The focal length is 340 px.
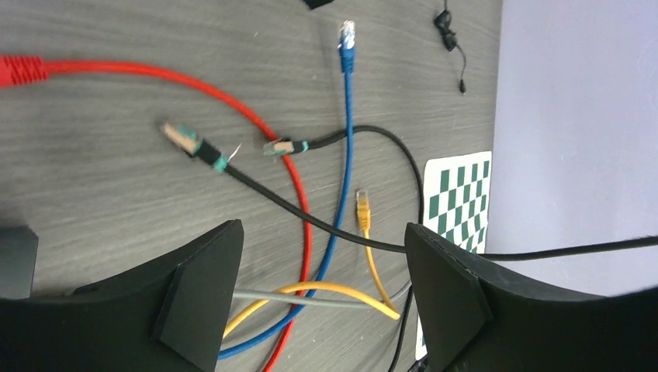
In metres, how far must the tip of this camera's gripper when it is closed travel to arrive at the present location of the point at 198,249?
0.058

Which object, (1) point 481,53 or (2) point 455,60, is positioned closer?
(2) point 455,60

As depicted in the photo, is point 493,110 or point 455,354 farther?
point 493,110

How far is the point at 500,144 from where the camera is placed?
0.777 m

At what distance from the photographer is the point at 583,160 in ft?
2.249

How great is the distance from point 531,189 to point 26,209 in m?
0.851

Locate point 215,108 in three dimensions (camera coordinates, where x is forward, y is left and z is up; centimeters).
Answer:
(23.7, 8.1, 5.5)

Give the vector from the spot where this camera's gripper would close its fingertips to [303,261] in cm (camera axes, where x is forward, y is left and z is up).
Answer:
(17.2, 2.1, -5.4)

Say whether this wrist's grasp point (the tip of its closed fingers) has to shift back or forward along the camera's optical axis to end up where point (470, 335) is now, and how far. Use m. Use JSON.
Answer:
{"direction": "back", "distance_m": 0.068}

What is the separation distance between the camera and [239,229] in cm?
14.5

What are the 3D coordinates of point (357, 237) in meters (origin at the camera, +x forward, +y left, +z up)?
(0.354, -0.030, -0.054)

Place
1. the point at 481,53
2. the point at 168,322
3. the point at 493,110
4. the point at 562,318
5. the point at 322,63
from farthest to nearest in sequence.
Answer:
1. the point at 493,110
2. the point at 481,53
3. the point at 322,63
4. the point at 168,322
5. the point at 562,318

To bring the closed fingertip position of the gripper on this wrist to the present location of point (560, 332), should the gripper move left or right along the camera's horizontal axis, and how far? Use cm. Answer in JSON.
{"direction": "right", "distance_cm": 3.9}

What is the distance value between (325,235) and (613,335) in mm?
304

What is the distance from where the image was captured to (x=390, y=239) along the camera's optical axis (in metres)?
0.448

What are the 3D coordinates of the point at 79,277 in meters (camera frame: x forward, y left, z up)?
(0.186, 0.140, -0.051)

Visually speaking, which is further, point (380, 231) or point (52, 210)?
point (380, 231)

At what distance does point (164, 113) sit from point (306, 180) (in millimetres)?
138

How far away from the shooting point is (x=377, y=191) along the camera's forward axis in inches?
16.11

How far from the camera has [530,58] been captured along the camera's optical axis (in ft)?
2.323

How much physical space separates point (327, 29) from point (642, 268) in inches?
30.81

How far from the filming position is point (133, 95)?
7.77 inches

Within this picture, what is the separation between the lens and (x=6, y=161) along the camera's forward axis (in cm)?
15.9

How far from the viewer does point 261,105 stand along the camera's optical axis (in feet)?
0.877

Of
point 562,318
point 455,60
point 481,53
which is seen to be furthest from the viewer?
point 481,53

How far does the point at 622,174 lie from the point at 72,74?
33.70 inches

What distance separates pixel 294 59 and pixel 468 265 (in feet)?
0.803
